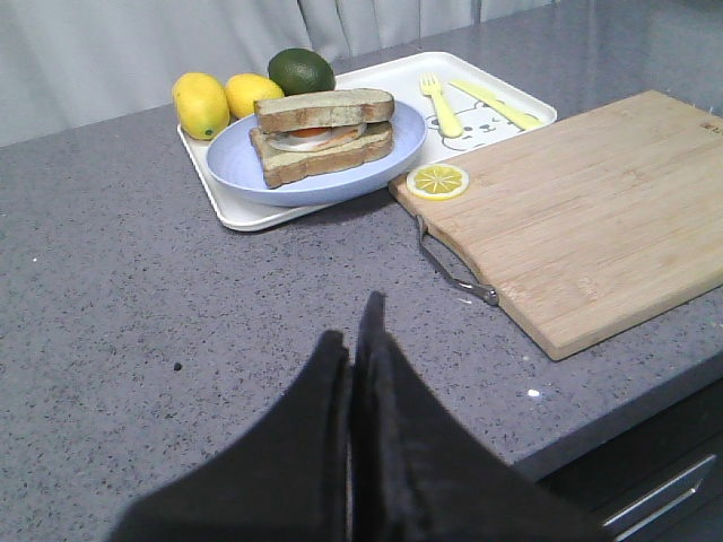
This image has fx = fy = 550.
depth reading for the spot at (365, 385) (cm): 10.5
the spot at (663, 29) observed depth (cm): 78.9
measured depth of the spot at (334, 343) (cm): 11.5
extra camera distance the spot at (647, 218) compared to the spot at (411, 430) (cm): 36.1
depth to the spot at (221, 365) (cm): 38.6
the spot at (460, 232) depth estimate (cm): 44.8
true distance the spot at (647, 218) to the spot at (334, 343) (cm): 40.1
